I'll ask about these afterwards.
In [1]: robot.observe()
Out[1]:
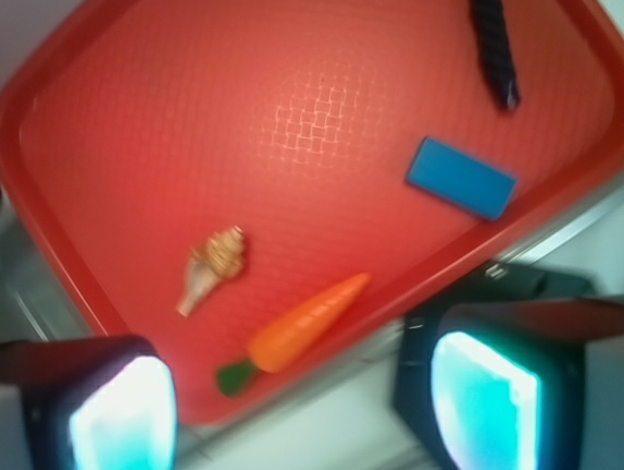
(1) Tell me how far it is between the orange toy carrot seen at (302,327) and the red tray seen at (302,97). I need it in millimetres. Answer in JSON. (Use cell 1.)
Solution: {"estimate_mm": 150}
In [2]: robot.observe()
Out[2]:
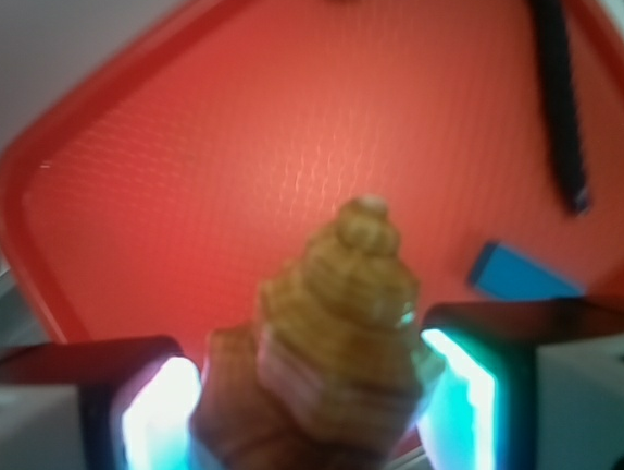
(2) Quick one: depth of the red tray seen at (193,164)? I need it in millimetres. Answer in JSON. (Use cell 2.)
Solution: {"estimate_mm": 225}
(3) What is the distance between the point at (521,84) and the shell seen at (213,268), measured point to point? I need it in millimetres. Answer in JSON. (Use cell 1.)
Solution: {"estimate_mm": 230}
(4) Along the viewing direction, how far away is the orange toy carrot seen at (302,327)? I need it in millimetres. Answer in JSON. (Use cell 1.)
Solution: {"estimate_mm": 227}
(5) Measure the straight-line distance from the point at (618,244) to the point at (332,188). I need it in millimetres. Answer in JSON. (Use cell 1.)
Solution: {"estimate_mm": 194}
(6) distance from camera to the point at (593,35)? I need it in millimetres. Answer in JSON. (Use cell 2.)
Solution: {"estimate_mm": 208}
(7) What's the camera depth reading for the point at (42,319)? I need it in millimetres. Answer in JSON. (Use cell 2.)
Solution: {"estimate_mm": 228}
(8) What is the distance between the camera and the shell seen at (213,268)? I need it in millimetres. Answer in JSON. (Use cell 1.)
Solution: {"estimate_mm": 230}
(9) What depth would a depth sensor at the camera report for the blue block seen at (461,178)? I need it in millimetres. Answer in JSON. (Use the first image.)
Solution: {"estimate_mm": 224}
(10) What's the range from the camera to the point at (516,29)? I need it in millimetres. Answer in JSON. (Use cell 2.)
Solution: {"estimate_mm": 213}
